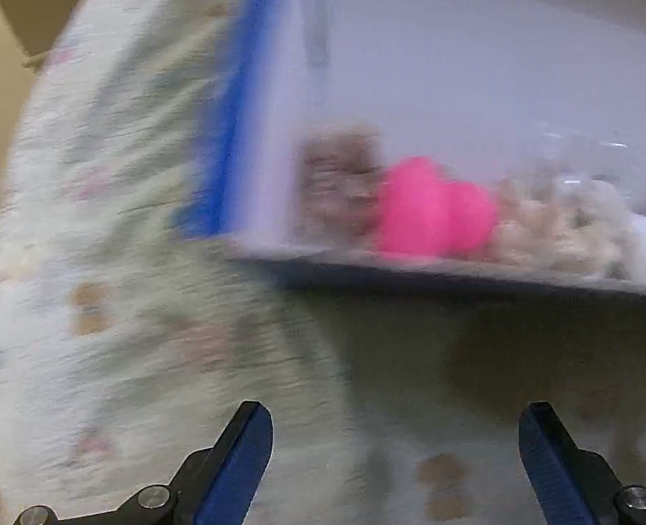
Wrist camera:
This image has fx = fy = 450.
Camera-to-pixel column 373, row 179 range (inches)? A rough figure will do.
7 inches
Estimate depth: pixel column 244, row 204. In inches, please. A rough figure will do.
4 inches
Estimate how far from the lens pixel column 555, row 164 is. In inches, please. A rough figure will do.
8 inches
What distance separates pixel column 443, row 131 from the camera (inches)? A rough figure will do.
8 inches
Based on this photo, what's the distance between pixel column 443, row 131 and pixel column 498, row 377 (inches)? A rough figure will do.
4 inches
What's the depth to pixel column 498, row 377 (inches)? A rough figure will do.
7 inches
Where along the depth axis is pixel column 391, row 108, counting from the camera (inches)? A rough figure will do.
8 inches
